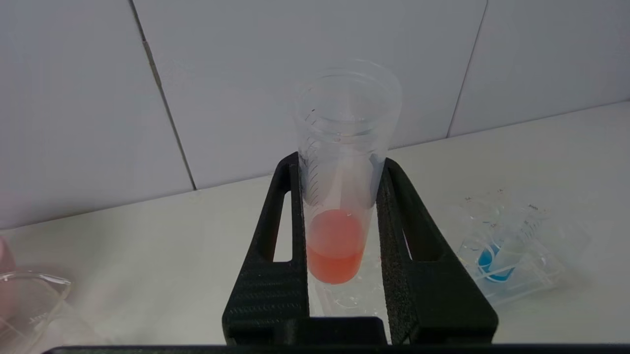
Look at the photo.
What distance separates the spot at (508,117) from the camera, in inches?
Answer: 20.9 in
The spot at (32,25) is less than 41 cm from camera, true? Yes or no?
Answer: yes
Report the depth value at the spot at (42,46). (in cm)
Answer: 28.7 cm
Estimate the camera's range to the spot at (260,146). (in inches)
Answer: 16.8 in
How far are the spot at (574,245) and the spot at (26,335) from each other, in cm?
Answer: 53.8 cm
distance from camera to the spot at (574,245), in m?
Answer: 0.353 m
